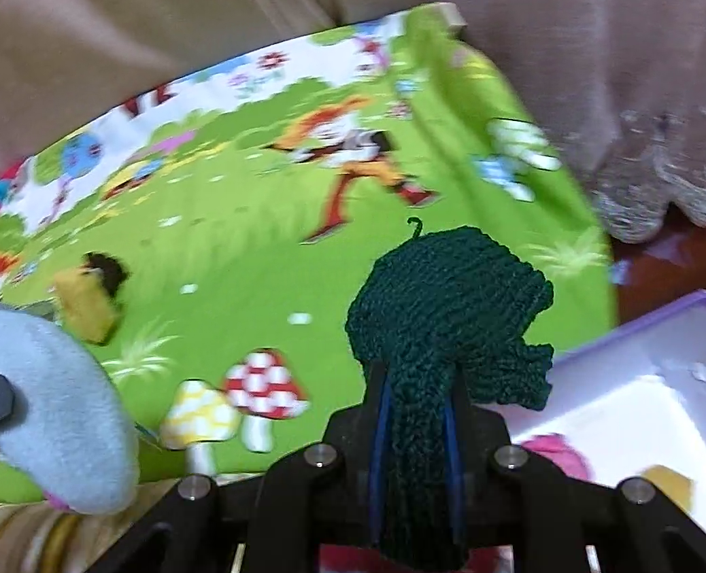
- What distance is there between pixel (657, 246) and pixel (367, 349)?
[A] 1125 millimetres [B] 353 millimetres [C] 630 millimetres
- A
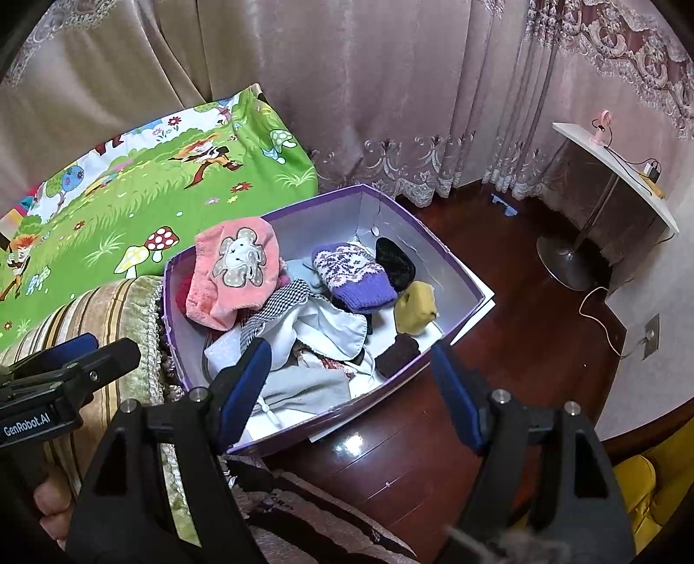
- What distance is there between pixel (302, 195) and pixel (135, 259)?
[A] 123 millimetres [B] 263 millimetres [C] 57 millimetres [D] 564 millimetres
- B
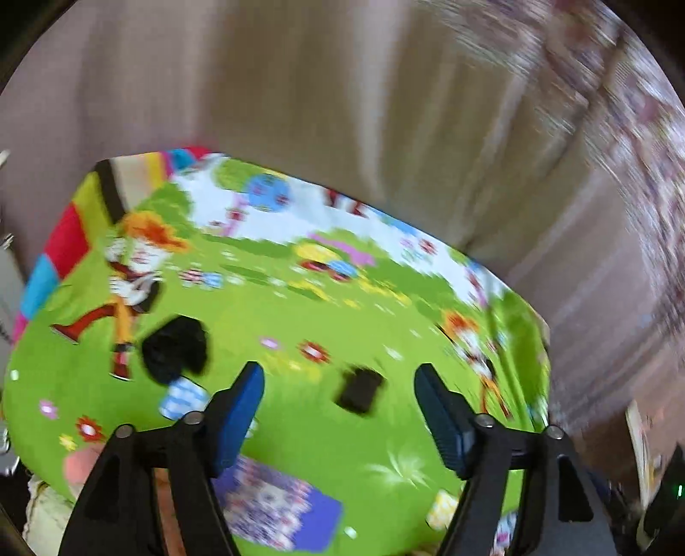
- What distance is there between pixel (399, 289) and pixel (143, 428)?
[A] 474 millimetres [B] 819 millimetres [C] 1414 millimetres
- A
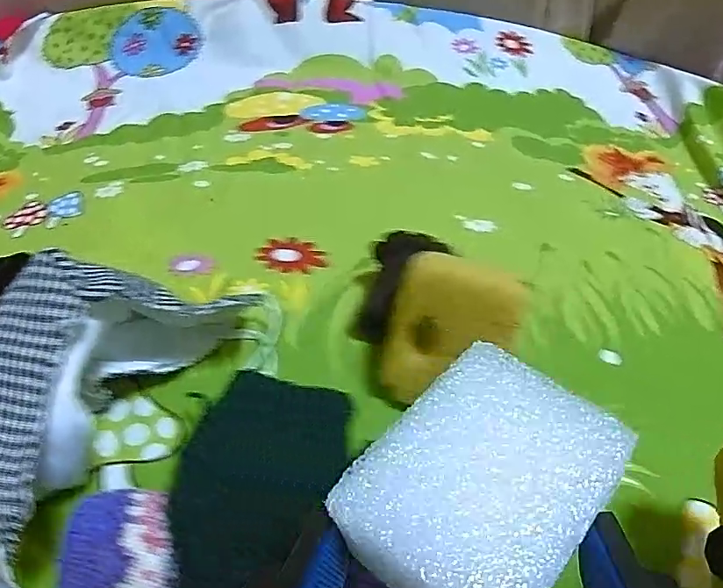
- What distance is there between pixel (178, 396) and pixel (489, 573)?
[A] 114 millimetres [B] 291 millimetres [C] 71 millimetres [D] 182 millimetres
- D
